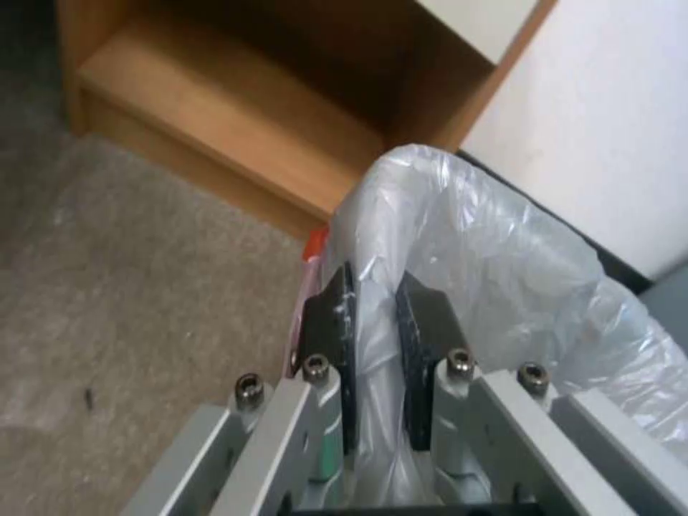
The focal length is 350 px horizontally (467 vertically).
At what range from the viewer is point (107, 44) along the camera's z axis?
396mm

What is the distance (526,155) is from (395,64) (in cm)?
25.1

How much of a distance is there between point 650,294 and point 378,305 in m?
0.683

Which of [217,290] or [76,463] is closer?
[76,463]

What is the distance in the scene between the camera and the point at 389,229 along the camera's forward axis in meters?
0.150

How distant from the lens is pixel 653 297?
582 millimetres

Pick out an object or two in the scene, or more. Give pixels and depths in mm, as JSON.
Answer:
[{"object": "bag", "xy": [383, 229], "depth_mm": 149}]

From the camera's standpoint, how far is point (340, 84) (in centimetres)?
58.8

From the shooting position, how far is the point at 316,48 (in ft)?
1.987

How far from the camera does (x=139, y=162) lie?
16.58 inches

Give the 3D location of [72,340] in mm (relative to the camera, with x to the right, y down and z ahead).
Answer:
(-247, 53, 316)

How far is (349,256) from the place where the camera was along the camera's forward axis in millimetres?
150

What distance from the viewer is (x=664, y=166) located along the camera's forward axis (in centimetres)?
47.9

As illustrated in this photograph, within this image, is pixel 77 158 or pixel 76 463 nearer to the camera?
pixel 76 463

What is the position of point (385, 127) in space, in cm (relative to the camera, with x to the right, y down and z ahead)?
(7.1, -16.9, 58.4)

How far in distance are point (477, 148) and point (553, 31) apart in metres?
0.151

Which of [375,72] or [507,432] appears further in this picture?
[375,72]

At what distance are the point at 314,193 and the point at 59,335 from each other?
284 millimetres
